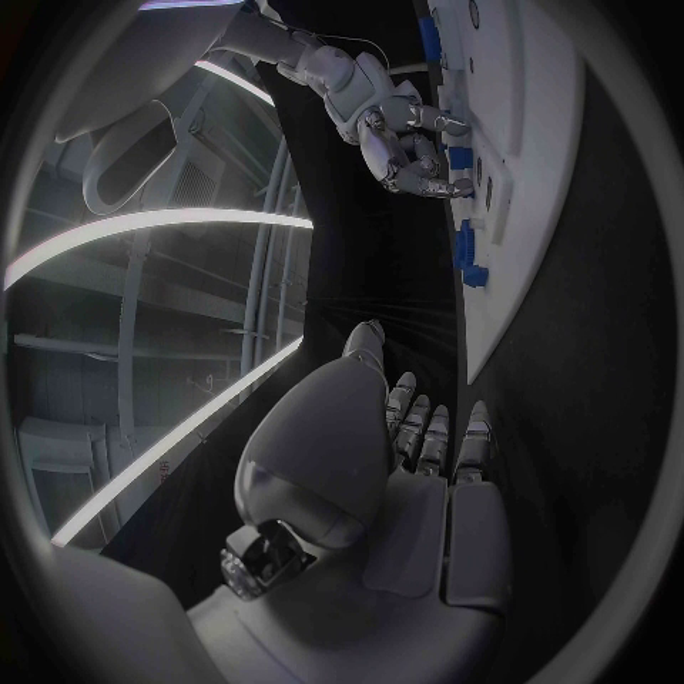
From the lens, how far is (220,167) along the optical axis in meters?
1.875

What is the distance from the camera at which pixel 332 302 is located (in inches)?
59.87

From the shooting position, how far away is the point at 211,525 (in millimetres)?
532

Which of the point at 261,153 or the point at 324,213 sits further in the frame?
the point at 261,153

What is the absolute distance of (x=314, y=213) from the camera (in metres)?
1.498

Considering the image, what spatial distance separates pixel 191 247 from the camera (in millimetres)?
1698

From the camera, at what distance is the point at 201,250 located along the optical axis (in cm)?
180.8

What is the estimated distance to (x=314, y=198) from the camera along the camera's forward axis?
1399 millimetres

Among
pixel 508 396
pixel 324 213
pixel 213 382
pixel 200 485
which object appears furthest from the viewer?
pixel 213 382

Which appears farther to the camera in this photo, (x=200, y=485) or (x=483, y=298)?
(x=200, y=485)

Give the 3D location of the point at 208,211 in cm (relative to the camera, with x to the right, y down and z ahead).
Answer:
(-117.8, -91.0, 128.9)

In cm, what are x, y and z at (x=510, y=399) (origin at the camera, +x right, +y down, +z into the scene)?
(10.9, 3.0, 9.8)

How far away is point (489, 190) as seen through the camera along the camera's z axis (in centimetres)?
10.3

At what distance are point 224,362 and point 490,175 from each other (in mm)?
2702

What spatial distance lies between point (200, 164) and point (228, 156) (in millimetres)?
465

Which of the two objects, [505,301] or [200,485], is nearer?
[505,301]

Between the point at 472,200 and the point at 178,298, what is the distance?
2438mm

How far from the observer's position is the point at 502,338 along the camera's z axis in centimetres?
12.3

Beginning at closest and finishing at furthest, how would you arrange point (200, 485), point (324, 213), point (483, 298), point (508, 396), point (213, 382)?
point (508, 396) → point (483, 298) → point (200, 485) → point (324, 213) → point (213, 382)

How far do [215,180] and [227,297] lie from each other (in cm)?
129.6

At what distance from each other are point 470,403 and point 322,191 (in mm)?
1525

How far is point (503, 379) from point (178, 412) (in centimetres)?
271.5

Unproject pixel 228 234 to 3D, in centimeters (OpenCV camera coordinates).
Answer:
(-148.7, -111.1, 207.6)
